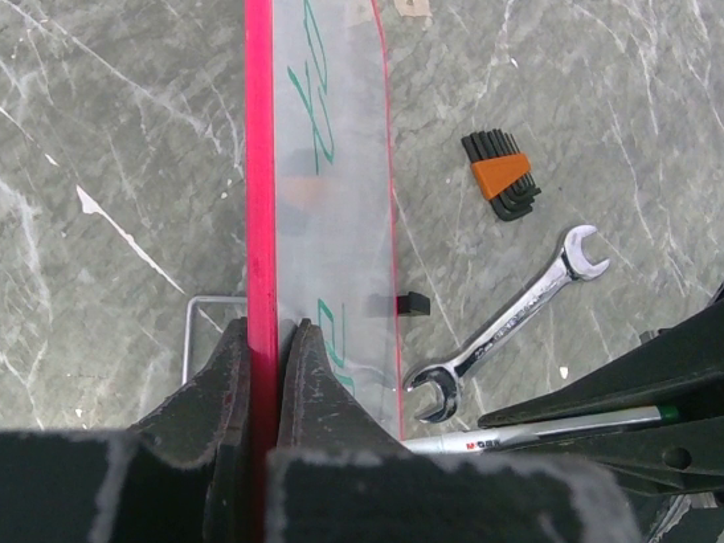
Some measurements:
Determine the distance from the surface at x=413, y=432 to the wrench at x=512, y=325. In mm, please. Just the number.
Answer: 118
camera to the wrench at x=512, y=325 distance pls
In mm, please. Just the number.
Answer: 469
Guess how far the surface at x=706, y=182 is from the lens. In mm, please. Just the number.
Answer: 566
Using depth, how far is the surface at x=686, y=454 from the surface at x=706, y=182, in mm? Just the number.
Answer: 430
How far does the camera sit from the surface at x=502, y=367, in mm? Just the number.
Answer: 463
